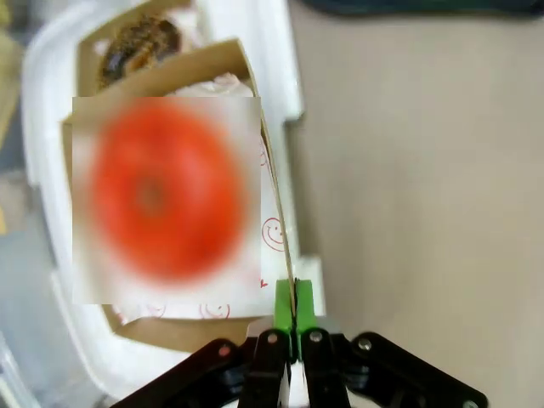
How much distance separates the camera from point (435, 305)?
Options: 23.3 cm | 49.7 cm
23.3 cm

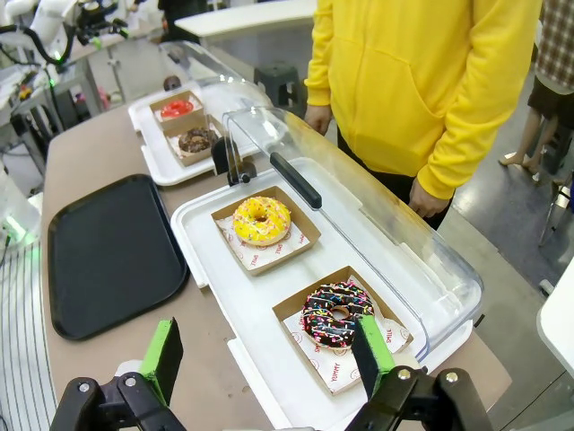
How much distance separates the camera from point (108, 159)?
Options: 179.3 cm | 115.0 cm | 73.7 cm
73.7 cm

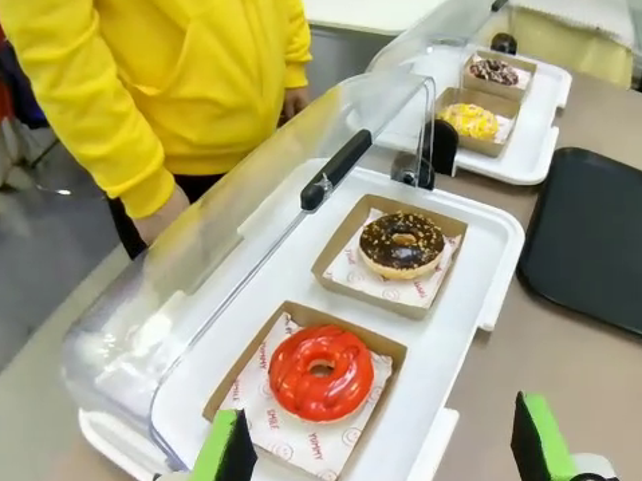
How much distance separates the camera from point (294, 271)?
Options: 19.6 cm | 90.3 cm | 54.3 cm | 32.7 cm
54.3 cm

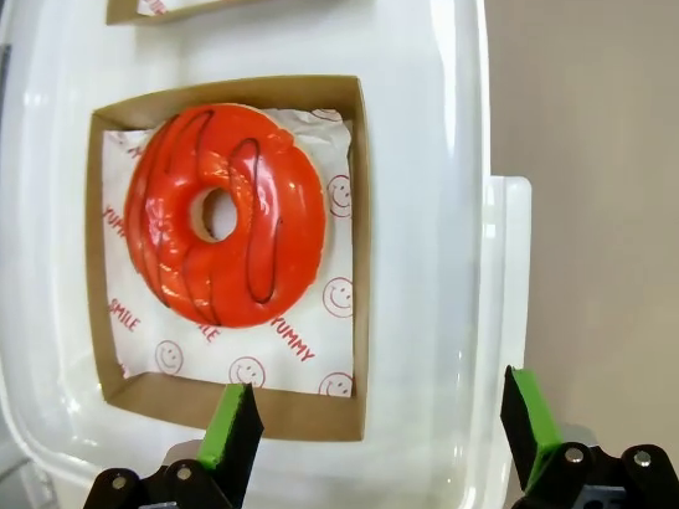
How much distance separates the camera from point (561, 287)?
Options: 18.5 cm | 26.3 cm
18.5 cm

